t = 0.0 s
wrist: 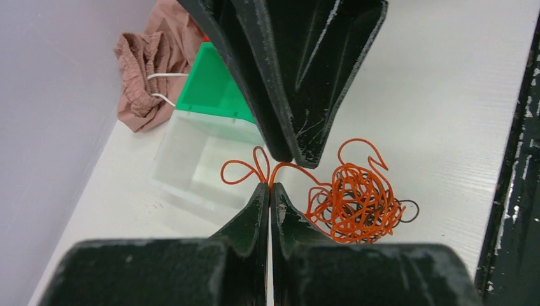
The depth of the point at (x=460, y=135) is 12.0 inches.
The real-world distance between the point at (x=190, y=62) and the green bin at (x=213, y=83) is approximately 3.0 inches.
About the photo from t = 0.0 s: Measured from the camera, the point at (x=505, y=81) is 11.9 inches away.
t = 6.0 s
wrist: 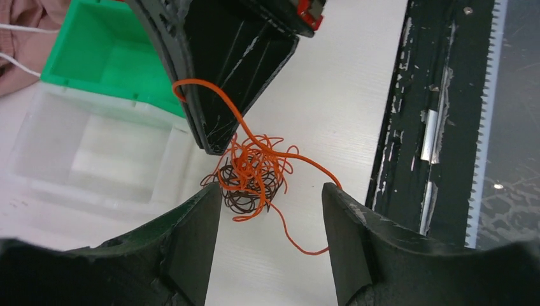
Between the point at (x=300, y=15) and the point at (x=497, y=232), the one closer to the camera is the point at (x=300, y=15).
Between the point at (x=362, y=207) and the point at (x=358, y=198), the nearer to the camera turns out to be the point at (x=362, y=207).
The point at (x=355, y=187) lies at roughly 13.9 inches from the camera.
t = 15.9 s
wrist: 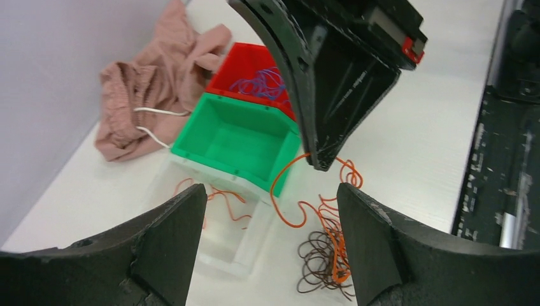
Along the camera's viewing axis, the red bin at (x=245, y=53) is 20.1 inches out.
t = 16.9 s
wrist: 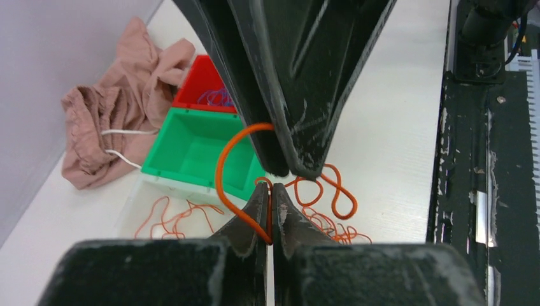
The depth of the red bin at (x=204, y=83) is 20.5 inches.
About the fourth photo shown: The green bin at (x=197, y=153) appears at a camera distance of 19.8 inches.
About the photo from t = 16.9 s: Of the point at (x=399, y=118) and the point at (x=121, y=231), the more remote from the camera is the point at (x=399, y=118).
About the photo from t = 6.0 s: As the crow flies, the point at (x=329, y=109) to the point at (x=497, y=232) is 9.9 inches.
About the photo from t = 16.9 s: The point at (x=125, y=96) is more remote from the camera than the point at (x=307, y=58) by 17.8 inches.
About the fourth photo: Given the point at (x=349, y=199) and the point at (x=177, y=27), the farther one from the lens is the point at (x=177, y=27).
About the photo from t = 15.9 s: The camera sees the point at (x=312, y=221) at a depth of 16.4 inches.
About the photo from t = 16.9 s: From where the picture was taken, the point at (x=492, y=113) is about 16.3 inches away.
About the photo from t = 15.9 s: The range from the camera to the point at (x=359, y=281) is 4.4 inches.
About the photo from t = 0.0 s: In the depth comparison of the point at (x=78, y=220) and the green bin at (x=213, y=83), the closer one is the green bin at (x=213, y=83).
